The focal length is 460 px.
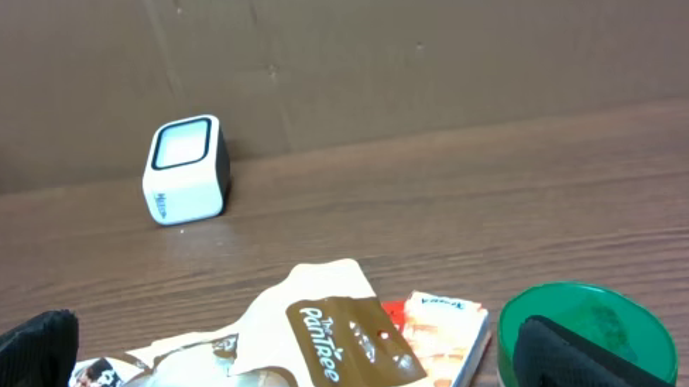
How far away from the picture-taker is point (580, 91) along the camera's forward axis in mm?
564

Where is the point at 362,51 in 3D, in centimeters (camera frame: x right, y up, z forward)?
(2.1, 17.5, 56.2)

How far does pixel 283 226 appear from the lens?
472mm

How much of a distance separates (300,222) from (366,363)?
233 millimetres

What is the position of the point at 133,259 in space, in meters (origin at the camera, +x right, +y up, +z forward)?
(-0.225, -0.070, 0.471)

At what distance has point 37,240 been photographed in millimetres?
551

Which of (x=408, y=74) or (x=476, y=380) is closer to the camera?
(x=476, y=380)

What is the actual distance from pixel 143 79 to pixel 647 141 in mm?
604

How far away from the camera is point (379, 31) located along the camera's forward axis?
1.799ft

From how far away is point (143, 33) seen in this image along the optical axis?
575mm

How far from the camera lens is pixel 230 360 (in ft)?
0.947

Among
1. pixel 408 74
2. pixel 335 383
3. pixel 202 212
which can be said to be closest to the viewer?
pixel 335 383

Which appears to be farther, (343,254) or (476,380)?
(343,254)

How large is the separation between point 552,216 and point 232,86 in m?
0.414

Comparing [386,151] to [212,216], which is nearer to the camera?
[212,216]

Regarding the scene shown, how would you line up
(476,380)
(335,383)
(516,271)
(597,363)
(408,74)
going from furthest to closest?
(408,74)
(516,271)
(476,380)
(335,383)
(597,363)

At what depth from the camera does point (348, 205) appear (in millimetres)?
485

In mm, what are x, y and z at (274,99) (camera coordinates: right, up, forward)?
(-95, 126, 604)

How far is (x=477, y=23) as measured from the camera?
1.753 ft

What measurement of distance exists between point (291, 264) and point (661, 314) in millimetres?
266

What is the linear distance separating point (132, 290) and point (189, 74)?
30.9 centimetres

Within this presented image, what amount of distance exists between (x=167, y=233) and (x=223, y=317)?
6.97 inches

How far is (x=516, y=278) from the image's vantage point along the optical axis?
353 millimetres
